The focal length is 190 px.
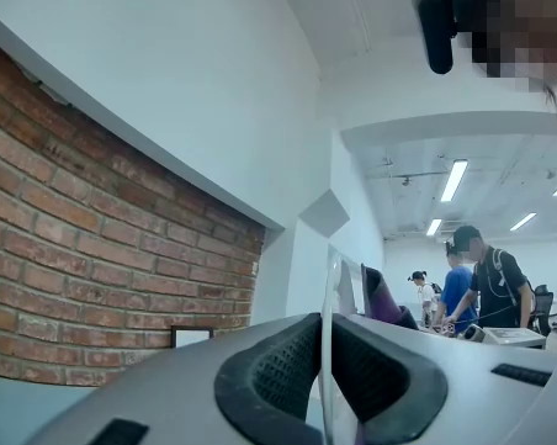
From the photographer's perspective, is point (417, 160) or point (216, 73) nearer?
point (216, 73)

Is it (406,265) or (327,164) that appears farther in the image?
(406,265)

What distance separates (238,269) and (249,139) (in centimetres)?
55.7

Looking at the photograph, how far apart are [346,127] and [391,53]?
1.007 metres

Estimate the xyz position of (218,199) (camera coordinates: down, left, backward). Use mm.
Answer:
(-89, 230, -722)

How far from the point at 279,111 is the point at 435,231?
491.7cm

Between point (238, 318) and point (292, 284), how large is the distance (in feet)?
0.960

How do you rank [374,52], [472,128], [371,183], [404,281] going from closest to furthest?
[472,128] → [374,52] → [371,183] → [404,281]

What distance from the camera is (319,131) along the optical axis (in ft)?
3.453

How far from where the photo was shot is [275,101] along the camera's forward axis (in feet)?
2.941

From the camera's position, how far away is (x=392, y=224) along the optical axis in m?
4.225

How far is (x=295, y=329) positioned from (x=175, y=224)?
0.653 meters

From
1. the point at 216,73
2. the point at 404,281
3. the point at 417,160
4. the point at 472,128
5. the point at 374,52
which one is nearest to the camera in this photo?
the point at 216,73

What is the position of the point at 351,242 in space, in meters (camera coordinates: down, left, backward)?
(0.218, -0.785, -1.902)

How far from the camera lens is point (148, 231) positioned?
55.3 centimetres

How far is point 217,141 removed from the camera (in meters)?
0.618

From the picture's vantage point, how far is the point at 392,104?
3.158 feet

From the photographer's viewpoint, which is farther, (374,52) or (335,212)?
(374,52)

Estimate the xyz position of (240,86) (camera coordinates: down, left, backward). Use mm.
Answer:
(-562, 180, -697)

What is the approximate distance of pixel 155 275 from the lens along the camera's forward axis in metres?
0.557

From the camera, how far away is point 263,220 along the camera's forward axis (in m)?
0.868

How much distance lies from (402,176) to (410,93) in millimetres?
2181

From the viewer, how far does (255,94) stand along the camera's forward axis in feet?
2.536
